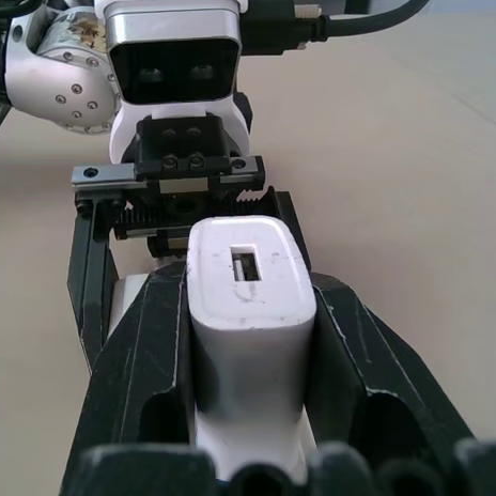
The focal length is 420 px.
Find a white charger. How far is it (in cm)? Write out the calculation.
Position in the image: (250, 293)
Endpoints: (196, 349), (308, 349)
Span in the image = 308 - 196 = 112 px
Actual span ≈ 1.9 cm
Distance = focal length × actual span / span in the image = 420 × 1.9 / 112 = 7.1 cm
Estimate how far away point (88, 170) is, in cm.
16.1
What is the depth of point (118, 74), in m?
0.13
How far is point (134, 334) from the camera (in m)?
0.07
